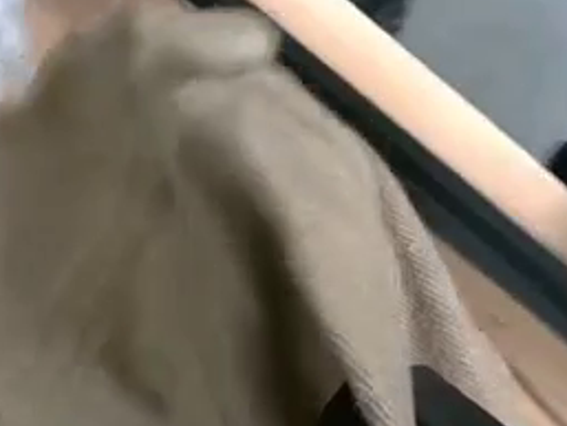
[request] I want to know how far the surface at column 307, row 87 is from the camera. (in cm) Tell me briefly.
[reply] Roughly 24.8 centimetres.
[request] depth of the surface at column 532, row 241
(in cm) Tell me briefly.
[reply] Somewhere near 24.4 centimetres.
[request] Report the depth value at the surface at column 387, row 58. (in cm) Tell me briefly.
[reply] Maybe 25.4 centimetres.
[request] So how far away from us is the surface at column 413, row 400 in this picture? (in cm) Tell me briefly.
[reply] I'd say 8.8 centimetres.
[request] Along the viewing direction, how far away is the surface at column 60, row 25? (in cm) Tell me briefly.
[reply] Estimated at 25.9 centimetres.
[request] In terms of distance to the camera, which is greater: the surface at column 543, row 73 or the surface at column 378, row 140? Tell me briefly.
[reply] That would be the surface at column 543, row 73.
